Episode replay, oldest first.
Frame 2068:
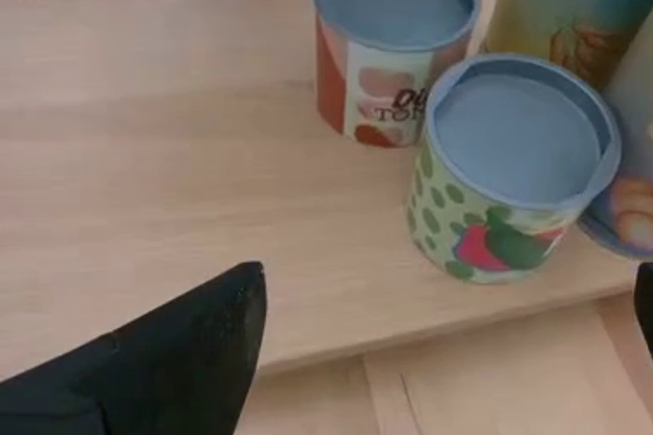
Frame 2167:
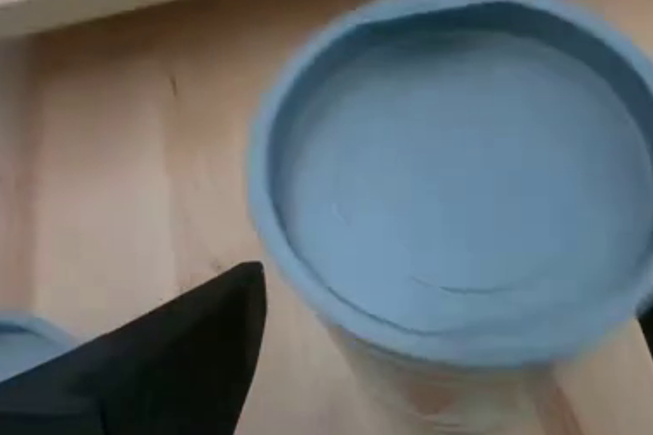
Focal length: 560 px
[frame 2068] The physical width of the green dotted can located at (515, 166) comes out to 0.056 m.
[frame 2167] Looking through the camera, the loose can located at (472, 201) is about 0.085 m away.
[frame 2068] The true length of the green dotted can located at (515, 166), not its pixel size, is 0.080 m.
